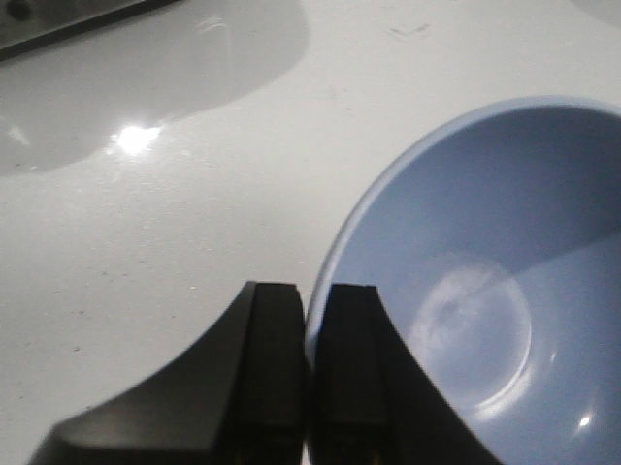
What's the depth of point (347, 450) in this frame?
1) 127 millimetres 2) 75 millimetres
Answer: 2) 75 millimetres
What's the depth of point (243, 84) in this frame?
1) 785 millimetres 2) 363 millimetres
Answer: 2) 363 millimetres
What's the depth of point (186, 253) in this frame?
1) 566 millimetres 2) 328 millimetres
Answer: 2) 328 millimetres
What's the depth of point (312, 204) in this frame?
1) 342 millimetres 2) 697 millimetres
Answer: 1) 342 millimetres
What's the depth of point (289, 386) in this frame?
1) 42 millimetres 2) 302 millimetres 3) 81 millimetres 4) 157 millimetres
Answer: 3) 81 millimetres
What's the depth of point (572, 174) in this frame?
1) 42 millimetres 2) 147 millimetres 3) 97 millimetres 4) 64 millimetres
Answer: 2) 147 millimetres
